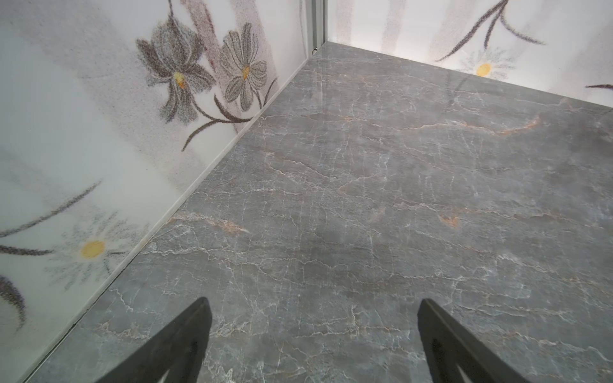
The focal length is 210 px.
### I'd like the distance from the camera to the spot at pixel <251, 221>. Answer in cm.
Close to 23.6 centimetres.

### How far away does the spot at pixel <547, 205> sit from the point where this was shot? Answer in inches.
It's about 9.1 inches away.

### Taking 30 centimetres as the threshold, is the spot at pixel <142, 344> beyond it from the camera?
Nope

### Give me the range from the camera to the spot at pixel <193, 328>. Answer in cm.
Close to 9.0 centimetres.

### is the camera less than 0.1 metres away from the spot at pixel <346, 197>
Nope

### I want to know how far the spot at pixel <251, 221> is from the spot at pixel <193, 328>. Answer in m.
Around 0.149 metres, point to point.

